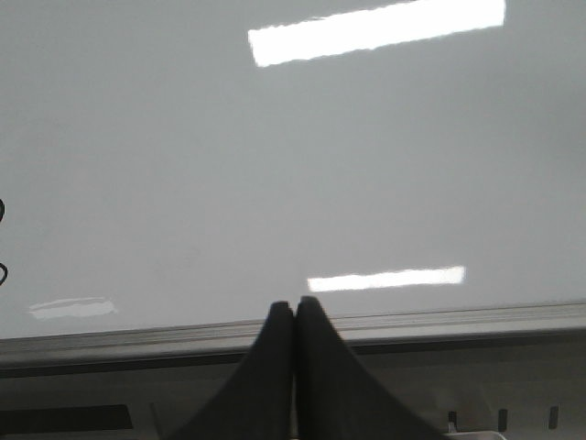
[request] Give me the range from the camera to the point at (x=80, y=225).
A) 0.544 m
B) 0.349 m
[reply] B)
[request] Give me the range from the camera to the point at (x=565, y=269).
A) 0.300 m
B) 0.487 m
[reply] A)
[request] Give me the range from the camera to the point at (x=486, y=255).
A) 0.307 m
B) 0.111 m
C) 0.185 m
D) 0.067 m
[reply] A)
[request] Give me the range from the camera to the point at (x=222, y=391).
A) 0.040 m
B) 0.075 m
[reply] B)
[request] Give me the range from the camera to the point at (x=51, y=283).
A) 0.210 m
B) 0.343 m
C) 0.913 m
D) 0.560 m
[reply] B)
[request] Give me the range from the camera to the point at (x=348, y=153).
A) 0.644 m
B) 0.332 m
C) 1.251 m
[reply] B)
